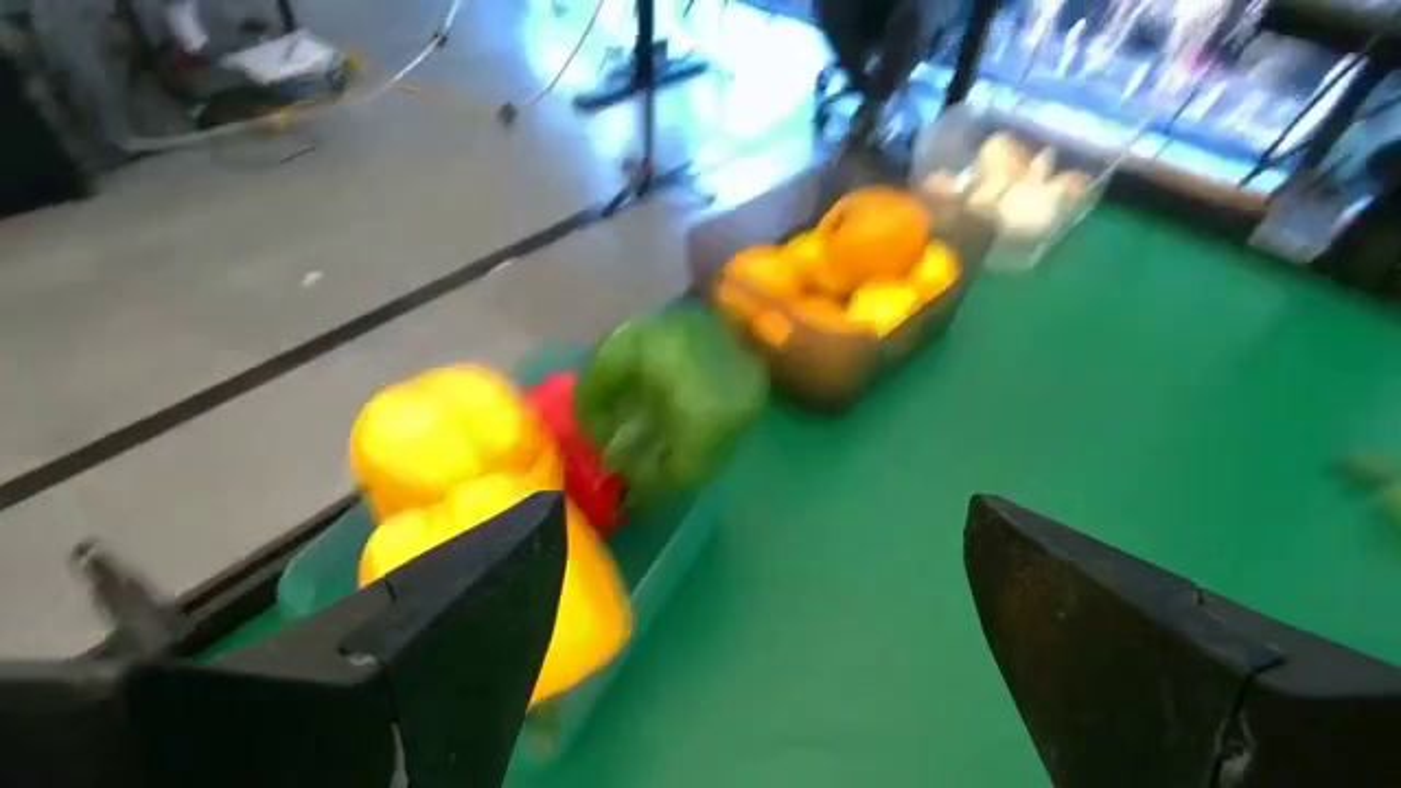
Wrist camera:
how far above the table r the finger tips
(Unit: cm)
23.0 centimetres
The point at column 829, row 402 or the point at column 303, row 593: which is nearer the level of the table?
the point at column 829, row 402
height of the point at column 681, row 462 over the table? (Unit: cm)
9.8 centimetres
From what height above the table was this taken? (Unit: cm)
32.0 centimetres
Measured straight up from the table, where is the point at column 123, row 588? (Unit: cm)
2.4 centimetres
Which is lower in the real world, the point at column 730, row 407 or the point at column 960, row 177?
the point at column 960, row 177
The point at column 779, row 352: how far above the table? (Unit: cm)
4.5 centimetres
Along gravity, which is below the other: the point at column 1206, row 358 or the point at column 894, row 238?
the point at column 1206, row 358
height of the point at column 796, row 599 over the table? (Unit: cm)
0.0 centimetres
